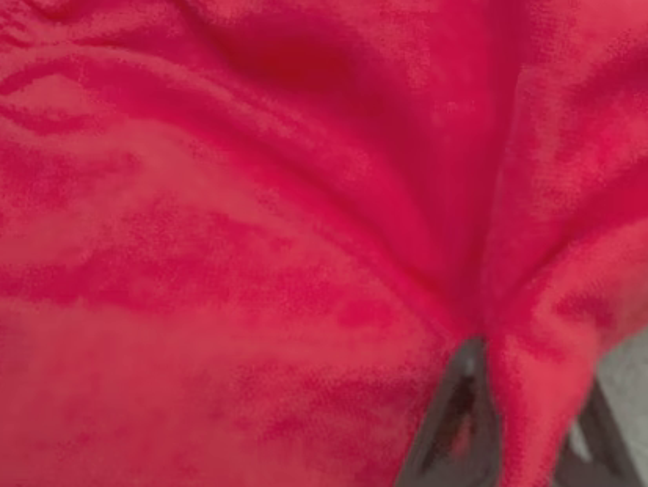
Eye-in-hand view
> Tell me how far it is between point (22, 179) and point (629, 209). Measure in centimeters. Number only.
8.5
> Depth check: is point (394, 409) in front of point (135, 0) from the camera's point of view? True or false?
true
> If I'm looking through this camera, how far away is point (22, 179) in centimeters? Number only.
12.3
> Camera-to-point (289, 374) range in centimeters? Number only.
10.7
